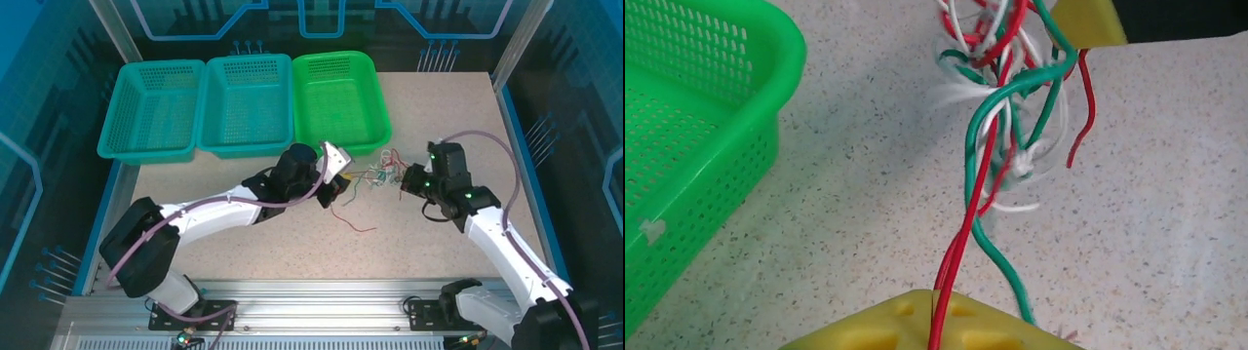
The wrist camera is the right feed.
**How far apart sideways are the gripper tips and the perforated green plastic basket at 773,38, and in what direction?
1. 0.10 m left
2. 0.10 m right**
1.

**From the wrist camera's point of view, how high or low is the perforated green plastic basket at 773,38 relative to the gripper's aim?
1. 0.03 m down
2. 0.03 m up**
2.

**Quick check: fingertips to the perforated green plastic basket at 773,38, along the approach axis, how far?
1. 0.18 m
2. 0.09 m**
1.

